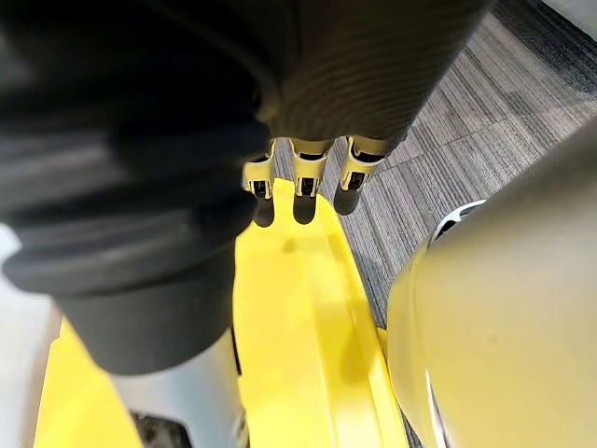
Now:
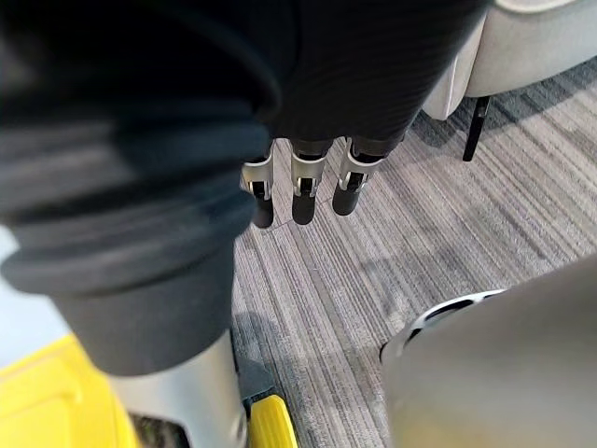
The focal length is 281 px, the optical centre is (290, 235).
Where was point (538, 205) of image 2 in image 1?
out of view
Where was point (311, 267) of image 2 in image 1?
[424, 211]
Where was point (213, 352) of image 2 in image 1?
on the gripper
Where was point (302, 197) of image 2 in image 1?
on the gripper
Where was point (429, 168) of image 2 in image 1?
[579, 113]
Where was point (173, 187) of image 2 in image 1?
on the gripper
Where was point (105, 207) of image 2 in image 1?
on the gripper
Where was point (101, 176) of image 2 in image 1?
on the gripper
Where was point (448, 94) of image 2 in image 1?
out of view
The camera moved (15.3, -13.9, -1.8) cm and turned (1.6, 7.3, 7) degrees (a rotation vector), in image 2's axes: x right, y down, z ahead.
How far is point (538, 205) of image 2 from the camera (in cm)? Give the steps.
Same point in image 1: out of view, so can't triangulate
Estimated depth ≈ 53.4 cm
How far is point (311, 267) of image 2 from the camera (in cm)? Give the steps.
Same point in image 1: (424, 211)
Lens distortion: small
Corrected for the turn = (424, 211) rotated by (-1.6, -7.3, -7) degrees = (379, 207)
Disparity in x = 379 - 311 = 68 px
Pixels from centre = 379 - 290 = 89 px
Depth = (focal length × move right - pixels from centre × move ahead) / disparity = (281 × 15.3 - 89 × (-1.8)) / 68 = (4299.3 - (-160.2)) / 68 = 4459.5 / 68 = 65.6 cm
